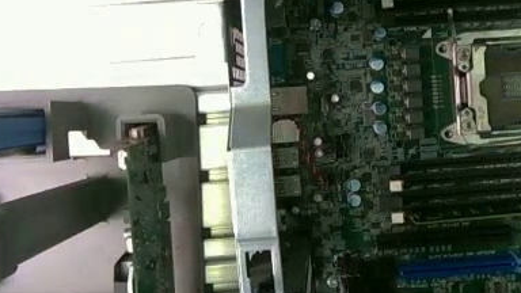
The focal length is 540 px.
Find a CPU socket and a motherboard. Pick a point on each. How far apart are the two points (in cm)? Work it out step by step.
CPU socket: at (514, 73), depth ≈ 34.9 cm
Motherboard: at (498, 120), depth ≈ 35.0 cm
Difference across the image ≈ 3.2 cm
Depth difference = 35.0 - 34.9 = 0.1 cm
Straight-line distance = sqrt(difference across the image^2 + depth difference^2) = sqrt(3.2^2 + 0.1^2) = 3.2 cm
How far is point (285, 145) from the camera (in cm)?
33.2
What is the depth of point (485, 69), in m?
0.349
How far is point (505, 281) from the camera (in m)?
0.357
